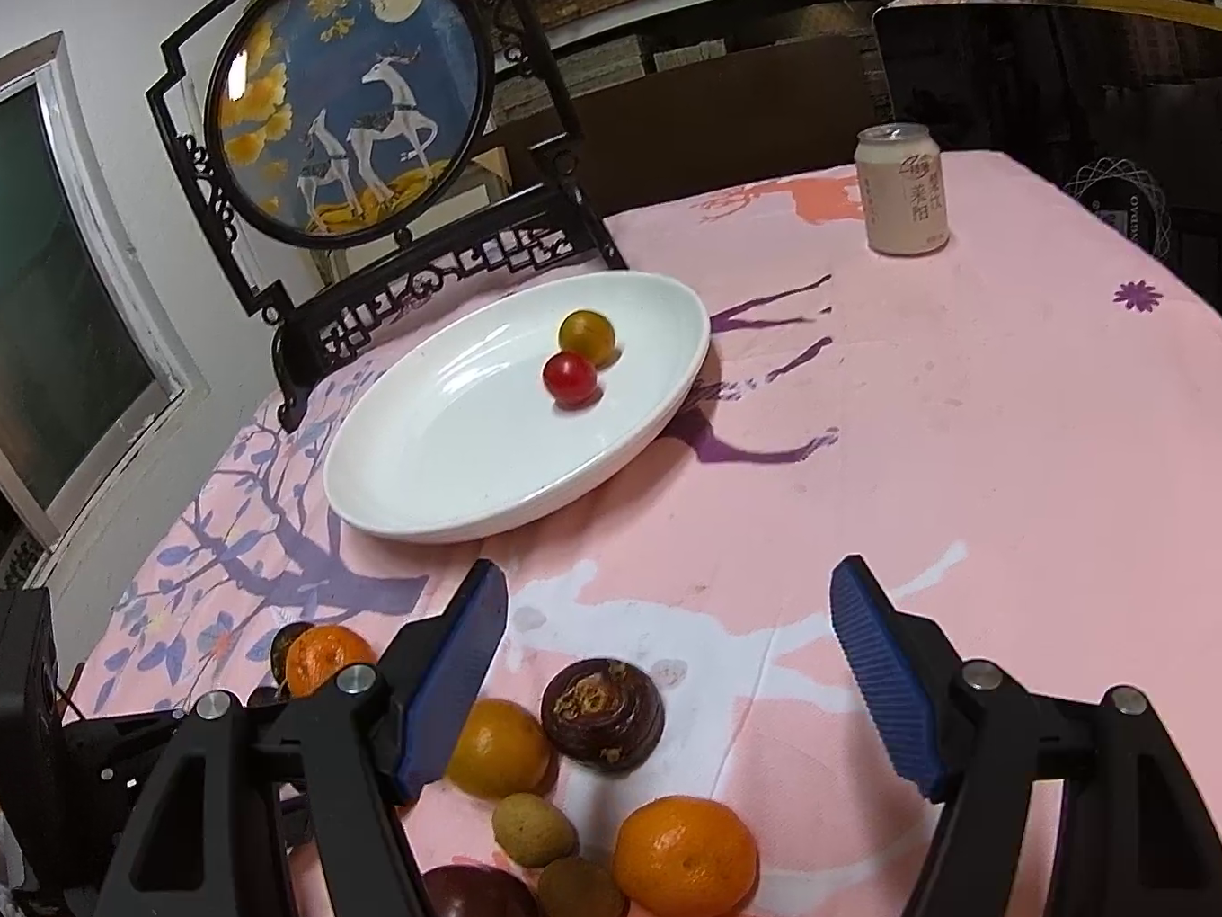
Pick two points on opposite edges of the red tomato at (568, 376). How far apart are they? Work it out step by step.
True span ≈ 3.3 cm
Edge pixels: (550, 358), (590, 398)
Span in pixels = √((590 − 550)² + (398 − 358)²) = 57 px
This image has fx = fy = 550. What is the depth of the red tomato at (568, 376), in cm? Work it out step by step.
Distance from the camera = focal length × true span ÷ span in pixels = 550 × 3.3 ÷ 57 = 31.8 cm
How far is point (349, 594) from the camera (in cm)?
25.5
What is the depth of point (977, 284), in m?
0.31
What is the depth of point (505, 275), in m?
0.55
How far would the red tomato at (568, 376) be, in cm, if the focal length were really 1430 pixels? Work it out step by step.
Distance from the camera = focal length × true span ÷ span in pixels = 1430 × 3.3 ÷ 57 = 82.8 cm
